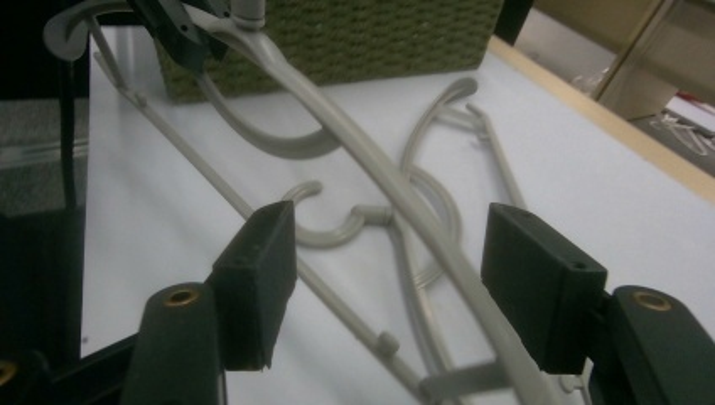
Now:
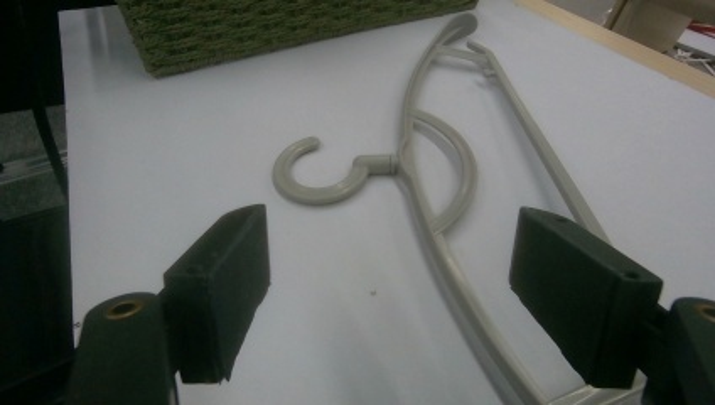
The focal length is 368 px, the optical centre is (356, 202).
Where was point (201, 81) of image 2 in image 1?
[218, 113]
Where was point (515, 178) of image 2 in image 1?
hidden
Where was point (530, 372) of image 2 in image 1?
out of view
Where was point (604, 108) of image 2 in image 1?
[582, 182]
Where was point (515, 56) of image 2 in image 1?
[508, 121]
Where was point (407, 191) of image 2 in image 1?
[397, 242]
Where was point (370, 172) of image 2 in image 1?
[365, 222]
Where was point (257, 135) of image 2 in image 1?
[265, 172]
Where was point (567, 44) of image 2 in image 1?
[556, 115]
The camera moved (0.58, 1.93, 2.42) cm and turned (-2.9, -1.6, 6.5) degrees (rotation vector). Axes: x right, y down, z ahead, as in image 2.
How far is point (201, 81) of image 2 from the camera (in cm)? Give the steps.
Same point in image 1: (218, 113)
Lens distortion: small
Without the rotation = (218, 113) rotated by (2.9, 1.6, -6.5) degrees = (218, 110)
Shift in y = 110 − 81 = 29 px
Pixels from centre = 110 − 202 = -92 px
Depth = (focal length × move down − pixels from centre × move ahead) / shift = (368 × 1.93 − (-92) × 2.42) / 29 = (710.24 − (-222.64)) / 29 = 932.88 / 29 = 32.2 cm
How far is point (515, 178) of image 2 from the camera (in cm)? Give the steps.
Same point in image 1: hidden, so can't triangulate
Depth ≈ 25.4 cm
